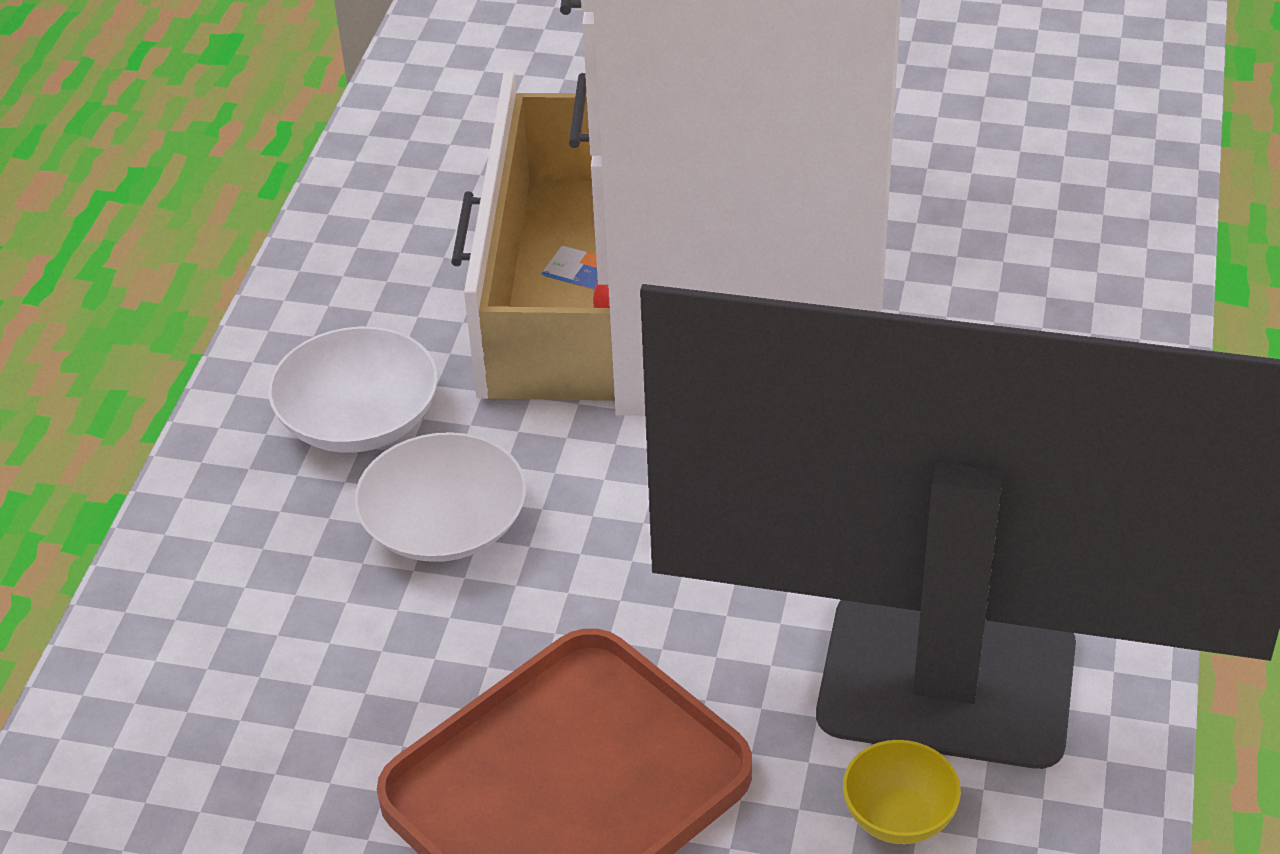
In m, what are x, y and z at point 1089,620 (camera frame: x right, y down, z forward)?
(0.385, 0.166, 1.837)

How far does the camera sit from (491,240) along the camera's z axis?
2.209 m

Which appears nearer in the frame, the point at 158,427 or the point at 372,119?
the point at 372,119

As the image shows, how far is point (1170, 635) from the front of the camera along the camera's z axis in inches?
71.96

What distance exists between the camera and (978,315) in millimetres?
2292

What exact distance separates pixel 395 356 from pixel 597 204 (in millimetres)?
329

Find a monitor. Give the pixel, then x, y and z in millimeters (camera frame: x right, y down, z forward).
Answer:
(962,502), at (260, 61, 1734)

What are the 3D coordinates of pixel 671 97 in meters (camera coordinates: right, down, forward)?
(0.028, -0.295, 1.920)

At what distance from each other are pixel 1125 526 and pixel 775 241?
0.463 m

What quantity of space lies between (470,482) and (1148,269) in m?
0.786

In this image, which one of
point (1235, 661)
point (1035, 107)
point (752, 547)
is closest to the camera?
point (752, 547)

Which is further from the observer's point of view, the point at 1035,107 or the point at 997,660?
the point at 1035,107

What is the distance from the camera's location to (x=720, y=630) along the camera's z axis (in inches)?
78.29

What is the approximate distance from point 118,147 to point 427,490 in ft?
7.211

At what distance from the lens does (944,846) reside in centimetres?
181.0

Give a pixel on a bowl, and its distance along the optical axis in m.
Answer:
(440,496), 2.119 m

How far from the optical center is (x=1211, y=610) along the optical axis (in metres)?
1.796

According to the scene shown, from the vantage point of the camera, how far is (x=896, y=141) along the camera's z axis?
2517 mm

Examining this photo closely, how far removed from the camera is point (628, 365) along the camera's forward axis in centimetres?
215.0
